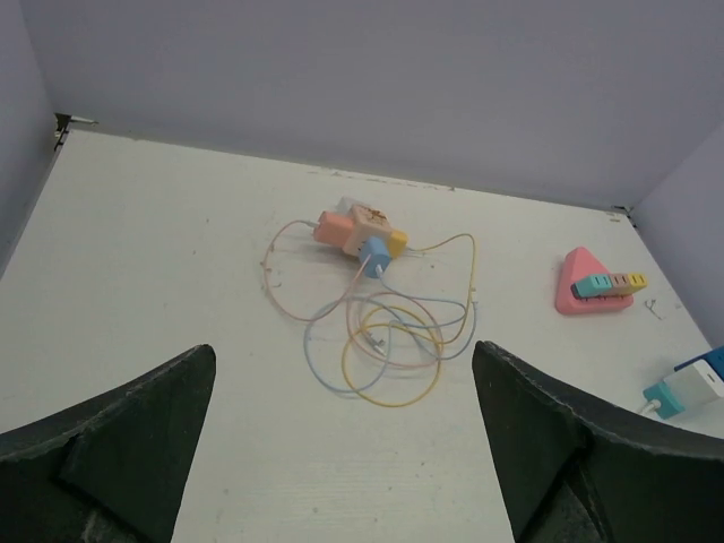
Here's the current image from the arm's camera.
<question>I want to know how far point <470, 454> is from the camera.</question>
<answer>53.9 centimeters</answer>
<question>Depth reading at point <311, 244>?</question>
<answer>66.8 centimeters</answer>
<question>What is the distance between the camera and point <134, 401>?</question>
<answer>9.5 centimeters</answer>
<question>Camera-wise, point <608, 223> or point <577, 436>, which is closer?</question>
<answer>point <577, 436></answer>
<question>How far away does point <261, 170> sit from the point where this was shot?</question>
<answer>73.5 centimeters</answer>
